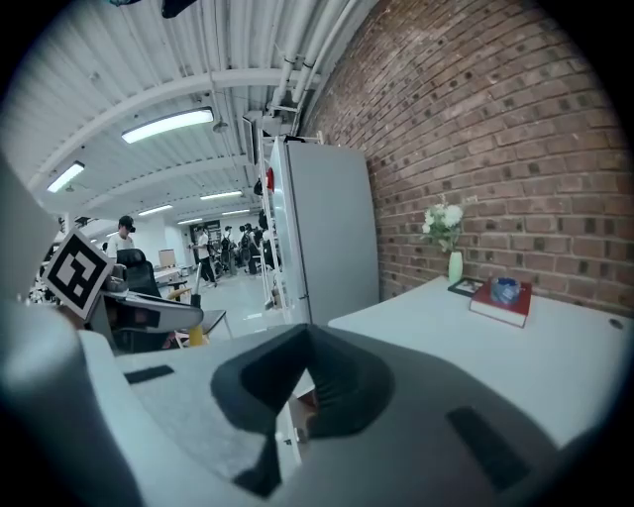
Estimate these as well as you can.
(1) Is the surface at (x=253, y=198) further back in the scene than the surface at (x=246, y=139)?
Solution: yes
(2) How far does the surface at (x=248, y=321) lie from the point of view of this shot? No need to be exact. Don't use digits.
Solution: one hundred seventy-six centimetres
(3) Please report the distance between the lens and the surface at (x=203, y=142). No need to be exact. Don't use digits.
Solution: one hundred eighty-five centimetres
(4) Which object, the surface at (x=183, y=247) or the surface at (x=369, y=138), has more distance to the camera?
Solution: the surface at (x=183, y=247)
